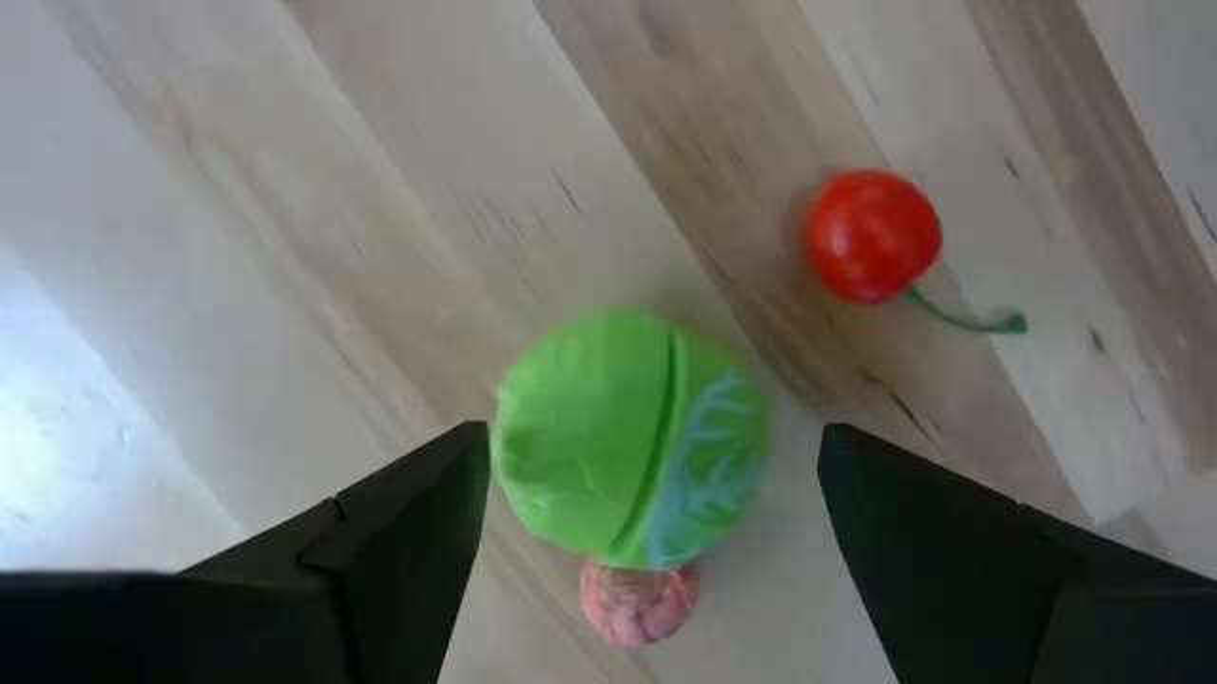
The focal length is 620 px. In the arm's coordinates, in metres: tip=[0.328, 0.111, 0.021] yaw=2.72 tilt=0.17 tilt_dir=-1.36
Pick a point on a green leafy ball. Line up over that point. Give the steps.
Green leafy ball: at (632, 443)
Spot straight below the gripper: (670, 455)
Gap right in the picture ~ -0.006 m
Gap up in the picture ~ 0.006 m
Picture right, in the arm's axes = (cos(yaw), sin(yaw)) = (cos(2.72), sin(2.72)) = (-0.912, 0.409)
Picture up, in the arm's axes = (-sin(yaw), cos(yaw)) = (-0.409, -0.912)
Move = gap right * picture right + gap up * picture up = -0.006 * (-0.912, 0.409) + 0.006 * (-0.409, -0.912) = (0.003, -0.008) m
New position = tip + move = (0.328, 0.111) + (0.003, -0.008) = (0.331, 0.103) m
Distance to move = sqrt(0.003**2 + (-0.008)**2) = 0.009 m
Lined up to begin with (within 0.02 m)? 0.009 < 0.02, so yes
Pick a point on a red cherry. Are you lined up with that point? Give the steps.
Red cherry: at (873, 236)
Spot straight below the gripper: (670, 455)
Gap right in the picture ~ 0.037 m
Gap up in the picture ~ 0.038 m
Picture right, in the arm's axes = (cos(yaw), sin(yaw)) = (cos(2.72), sin(2.72)) = (-0.912, 0.409)
Picture up, in the arm's axes = (-sin(yaw), cos(yaw)) = (-0.409, -0.912)
Move = gap right * picture right + gap up * picture up = 0.037 * (-0.912, 0.409) + 0.038 * (-0.409, -0.912) = (-0.049, -0.020) m
New position = tip + move = (0.328, 0.111) + (-0.049, -0.020) = (0.279, 0.091) m
Distance to move = sqrt((-0.049)**2 + (-0.020)**2) = 0.053 m
Lined up (within 0.02 m)? 0.053 >= 0.02, so no
